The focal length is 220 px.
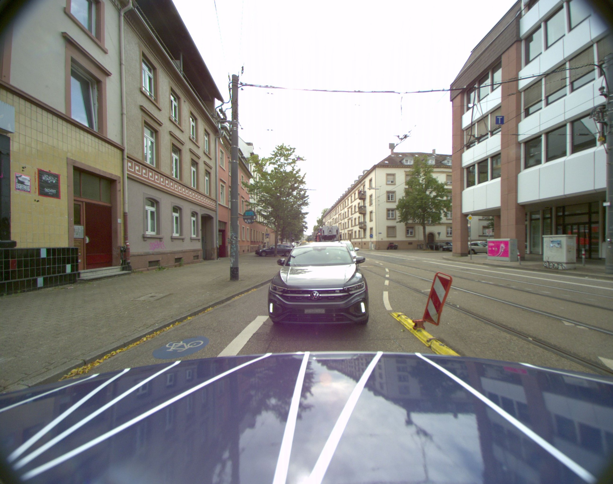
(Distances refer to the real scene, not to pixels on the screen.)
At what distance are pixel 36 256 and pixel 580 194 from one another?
22225 millimetres

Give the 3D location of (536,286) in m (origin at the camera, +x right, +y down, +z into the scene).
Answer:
(7.96, 1.47, 7.50)

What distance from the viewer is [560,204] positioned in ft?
45.0

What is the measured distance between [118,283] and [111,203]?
3106 mm

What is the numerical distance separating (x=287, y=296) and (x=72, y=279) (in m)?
7.59

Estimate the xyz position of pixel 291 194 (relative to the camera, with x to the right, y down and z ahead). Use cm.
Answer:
(-185, -547, 2378)

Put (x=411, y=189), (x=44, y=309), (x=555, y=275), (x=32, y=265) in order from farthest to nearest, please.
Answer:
(x=411, y=189) > (x=555, y=275) > (x=32, y=265) > (x=44, y=309)

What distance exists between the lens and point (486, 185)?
1667cm

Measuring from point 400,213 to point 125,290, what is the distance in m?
34.3

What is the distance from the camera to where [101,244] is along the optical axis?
26.2 ft

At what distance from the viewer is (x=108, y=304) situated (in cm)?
543

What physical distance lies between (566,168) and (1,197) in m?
22.6

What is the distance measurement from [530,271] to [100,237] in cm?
1965

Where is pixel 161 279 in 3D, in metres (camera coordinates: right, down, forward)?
(-6.00, 1.46, 8.84)

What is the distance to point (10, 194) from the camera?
5300mm

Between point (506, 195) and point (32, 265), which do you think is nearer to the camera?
point (32, 265)

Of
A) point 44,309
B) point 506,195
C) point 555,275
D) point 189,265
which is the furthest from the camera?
point 506,195

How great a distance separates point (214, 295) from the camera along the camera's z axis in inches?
266

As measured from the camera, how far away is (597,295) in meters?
6.33

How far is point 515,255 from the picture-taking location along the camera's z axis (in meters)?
14.0

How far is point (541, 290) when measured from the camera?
23.1 feet

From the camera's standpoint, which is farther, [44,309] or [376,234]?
[376,234]

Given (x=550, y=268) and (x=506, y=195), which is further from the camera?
(x=506, y=195)
